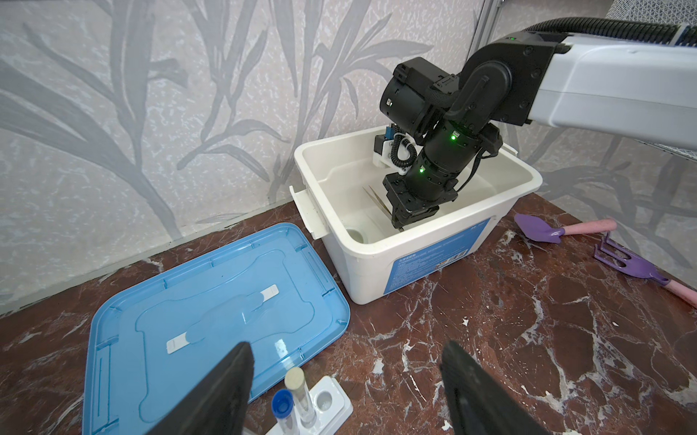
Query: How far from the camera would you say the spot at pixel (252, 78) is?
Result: About 42.8 centimeters.
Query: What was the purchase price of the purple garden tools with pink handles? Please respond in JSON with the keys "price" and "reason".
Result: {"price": null, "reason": "The purchase price cannot be determined from the photograph."}
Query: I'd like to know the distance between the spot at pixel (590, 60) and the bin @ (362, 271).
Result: Just about 26.9 centimeters.
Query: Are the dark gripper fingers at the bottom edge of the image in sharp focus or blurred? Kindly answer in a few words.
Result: They are blurred.
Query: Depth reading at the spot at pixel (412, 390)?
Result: 32.8 centimeters or so.
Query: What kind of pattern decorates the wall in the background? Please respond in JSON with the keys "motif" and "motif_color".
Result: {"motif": "plant stems with long leaves", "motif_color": "grey"}
